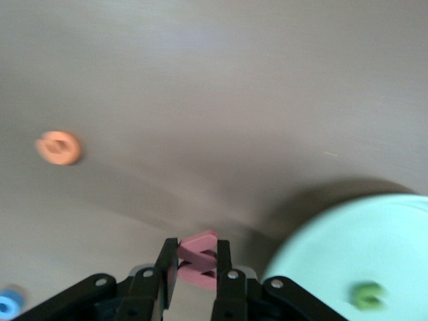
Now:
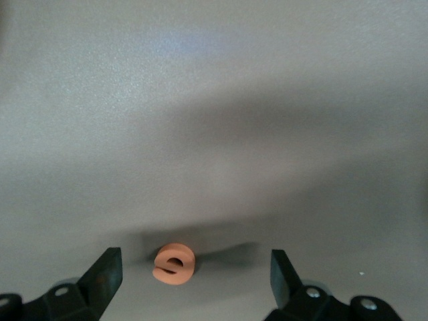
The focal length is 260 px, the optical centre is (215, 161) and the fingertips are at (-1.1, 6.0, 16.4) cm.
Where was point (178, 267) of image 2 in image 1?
[60, 150]
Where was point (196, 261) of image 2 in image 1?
[79, 157]
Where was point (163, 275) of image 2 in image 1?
[44, 148]
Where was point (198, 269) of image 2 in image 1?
[75, 164]
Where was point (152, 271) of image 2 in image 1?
[35, 140]
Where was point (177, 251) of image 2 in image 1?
[67, 139]
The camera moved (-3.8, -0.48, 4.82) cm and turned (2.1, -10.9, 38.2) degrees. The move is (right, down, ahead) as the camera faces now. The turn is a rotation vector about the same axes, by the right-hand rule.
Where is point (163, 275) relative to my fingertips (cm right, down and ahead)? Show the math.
Same point in image 1: (44, 148)
Lens distortion: small
Corrected for the turn = (44, 148) rotated by (-2.1, 10.9, -38.2) degrees = (132, 242)
Shift in y = 242 - 275 = -33 px
Pixels from centre = 242 - 161 = 81 px
Depth = (focal length * move down - pixels from centre * move ahead) / shift = (260 * (-0.48) - 81 * 4.82) / (-33) = (-124.8 - 390.42) / (-33) = -515.22 / (-33) = 15.6 cm
Right of the camera = (x - centre x) * depth / focal length = (163 - 215) * 15.6 / 260 = -3.1 cm
Down from the camera = (y - centre y) * depth / focal length = (275 - 161) * 15.6 / 260 = 6.8 cm
Offset = (right, down, depth) - fingertips = (-3.1, 6.8, 15.6) - (-1.1, 6.0, 16.4) = (-2.0, 0.8, -0.8) cm
Between the fingers? maybe
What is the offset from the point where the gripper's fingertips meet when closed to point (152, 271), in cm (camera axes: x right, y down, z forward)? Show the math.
Same point in image 1: (35, 140)
Lens distortion: small
Corrected for the turn = (35, 140) rotated by (-2.1, 10.9, -38.2) degrees = (122, 240)
Shift in y = 240 - 271 = -31 px
Pixels from centre = 240 - 161 = 79 px
Depth = (focal length * move down - pixels from centre * move ahead) / shift = (260 * (-0.48) - 79 * 4.82) / (-31) = (-124.8 - 380.78) / (-31) = -505.58 / (-31) = 16.3 cm
Right of the camera = (x - centre x) * depth / focal length = (152 - 215) * 16.3 / 260 = -3.9 cm
Down from the camera = (y - centre y) * depth / focal length = (271 - 161) * 16.3 / 260 = 6.9 cm
Offset = (right, down, depth) - fingertips = (-3.9, 6.9, 16.3) - (-1.1, 6.0, 16.4) = (-2.8, 0.9, -0.1) cm
Between the fingers? maybe
